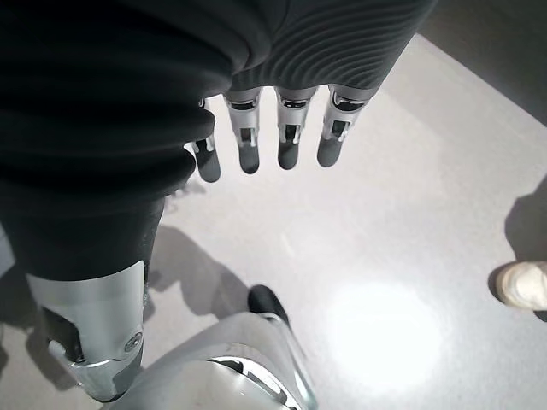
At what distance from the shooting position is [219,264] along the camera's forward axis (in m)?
0.612

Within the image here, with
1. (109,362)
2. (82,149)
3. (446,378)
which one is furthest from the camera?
(446,378)

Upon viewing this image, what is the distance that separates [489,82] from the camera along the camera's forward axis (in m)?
0.660

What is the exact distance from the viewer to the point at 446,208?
59.8 centimetres

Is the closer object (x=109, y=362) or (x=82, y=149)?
(x=82, y=149)

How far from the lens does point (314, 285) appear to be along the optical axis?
585 mm

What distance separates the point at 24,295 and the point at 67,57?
32.89 inches

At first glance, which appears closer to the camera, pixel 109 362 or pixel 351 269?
pixel 109 362

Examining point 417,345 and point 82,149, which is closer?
point 82,149

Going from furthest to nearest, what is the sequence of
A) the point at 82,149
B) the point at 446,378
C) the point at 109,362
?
the point at 446,378 → the point at 109,362 → the point at 82,149

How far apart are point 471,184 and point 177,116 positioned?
73.8 cm

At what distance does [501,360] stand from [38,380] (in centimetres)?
99.6

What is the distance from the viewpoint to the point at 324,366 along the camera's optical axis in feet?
1.791

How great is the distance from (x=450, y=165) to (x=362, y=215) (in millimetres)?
243

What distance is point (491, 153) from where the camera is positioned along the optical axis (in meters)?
0.618

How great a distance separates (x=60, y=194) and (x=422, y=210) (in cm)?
67.9

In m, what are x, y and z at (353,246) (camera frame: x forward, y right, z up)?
(0.597, 0.190, -0.090)

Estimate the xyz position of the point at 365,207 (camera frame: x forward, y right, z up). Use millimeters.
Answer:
(614, 224, -1)

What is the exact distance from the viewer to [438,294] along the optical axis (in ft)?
1.830

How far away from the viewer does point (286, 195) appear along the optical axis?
637mm

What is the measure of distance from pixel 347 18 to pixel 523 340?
0.746m

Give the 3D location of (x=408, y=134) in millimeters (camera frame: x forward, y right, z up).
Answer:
(646, 343, 179)

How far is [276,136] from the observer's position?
2.211ft
